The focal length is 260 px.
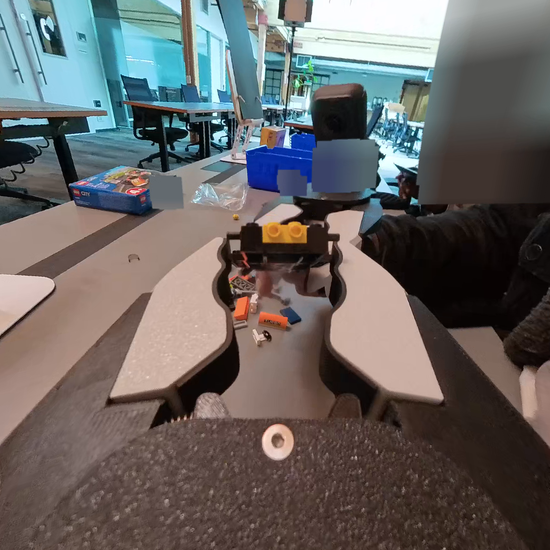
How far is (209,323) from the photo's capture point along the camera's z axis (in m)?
0.080

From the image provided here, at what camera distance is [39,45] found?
392.0 centimetres

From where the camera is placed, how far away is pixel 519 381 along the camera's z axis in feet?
0.888

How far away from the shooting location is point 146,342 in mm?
75

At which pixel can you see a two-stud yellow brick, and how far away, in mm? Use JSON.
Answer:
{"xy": [283, 233], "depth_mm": 97}

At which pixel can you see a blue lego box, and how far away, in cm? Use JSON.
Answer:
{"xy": [111, 191], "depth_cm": 50.7}

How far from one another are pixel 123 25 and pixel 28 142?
9.234ft

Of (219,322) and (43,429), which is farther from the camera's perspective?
(219,322)

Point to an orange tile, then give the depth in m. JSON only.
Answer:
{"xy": [273, 320], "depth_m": 0.302}

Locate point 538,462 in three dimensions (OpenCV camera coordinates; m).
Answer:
(0.200, 0.142, 0.202)

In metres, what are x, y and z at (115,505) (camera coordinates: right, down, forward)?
(-0.025, 0.036, 0.044)

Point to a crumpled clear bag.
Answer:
(221, 196)

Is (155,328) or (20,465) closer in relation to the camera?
(20,465)

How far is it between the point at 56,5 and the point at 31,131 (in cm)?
473.1

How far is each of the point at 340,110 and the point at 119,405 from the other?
0.231m

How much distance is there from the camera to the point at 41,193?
2367 mm

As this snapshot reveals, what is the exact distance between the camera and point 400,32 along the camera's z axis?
4.603 metres

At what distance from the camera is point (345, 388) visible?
0.234ft

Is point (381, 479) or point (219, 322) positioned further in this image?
point (219, 322)

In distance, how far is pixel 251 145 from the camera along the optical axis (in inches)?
57.55

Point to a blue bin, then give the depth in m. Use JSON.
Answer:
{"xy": [267, 164], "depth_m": 0.737}

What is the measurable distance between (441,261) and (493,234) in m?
0.077

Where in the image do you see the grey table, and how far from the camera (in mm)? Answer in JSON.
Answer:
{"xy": [70, 245], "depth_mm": 414}
